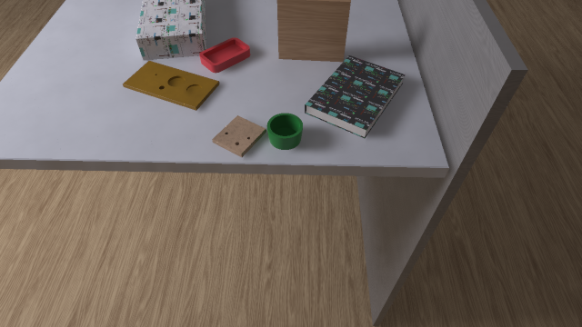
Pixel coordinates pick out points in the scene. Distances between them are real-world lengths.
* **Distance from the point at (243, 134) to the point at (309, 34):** 263 millimetres
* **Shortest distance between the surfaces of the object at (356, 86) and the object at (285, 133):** 43 millimetres
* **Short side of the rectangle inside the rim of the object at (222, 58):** 45 millimetres
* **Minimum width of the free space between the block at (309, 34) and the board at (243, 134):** 196 millimetres
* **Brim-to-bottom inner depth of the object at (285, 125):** 29 millimetres
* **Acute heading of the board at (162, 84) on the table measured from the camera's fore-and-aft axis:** 66 deg
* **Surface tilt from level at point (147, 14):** 0 deg
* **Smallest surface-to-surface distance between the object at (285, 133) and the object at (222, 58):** 201 millimetres
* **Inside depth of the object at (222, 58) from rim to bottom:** 11 millimetres
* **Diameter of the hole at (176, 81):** 33 millimetres
